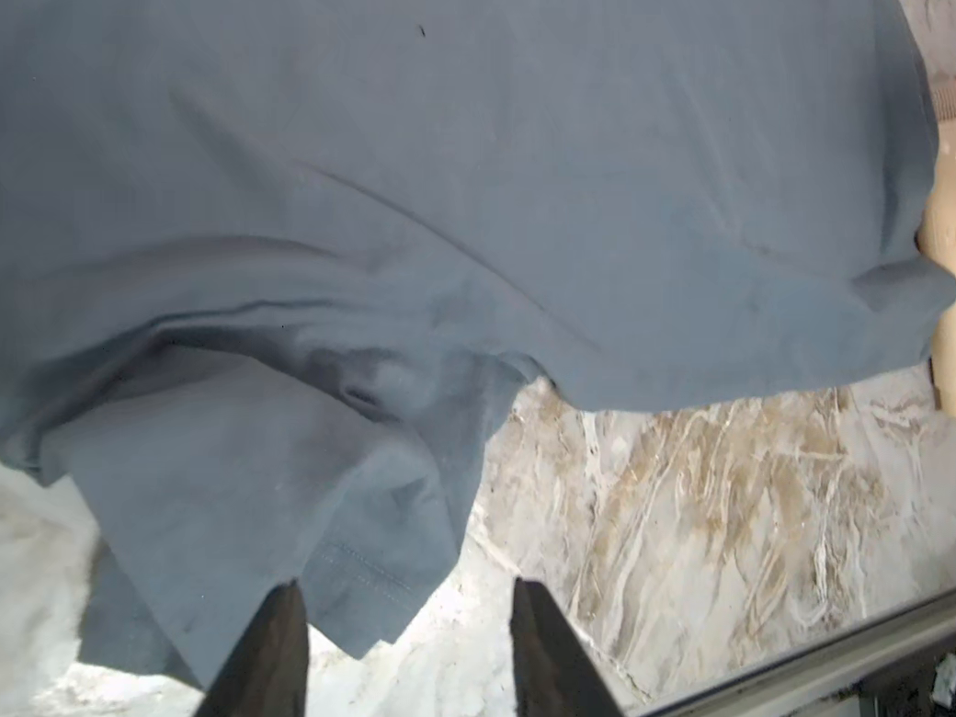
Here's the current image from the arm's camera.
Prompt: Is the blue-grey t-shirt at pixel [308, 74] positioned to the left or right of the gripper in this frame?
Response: Pretty sure it's left.

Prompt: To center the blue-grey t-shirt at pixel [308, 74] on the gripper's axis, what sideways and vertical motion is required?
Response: Move the gripper 0.041 meters left and 0.039 meters up.

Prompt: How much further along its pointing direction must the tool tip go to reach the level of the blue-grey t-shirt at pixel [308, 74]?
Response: 0.205 meters from the fingertips.

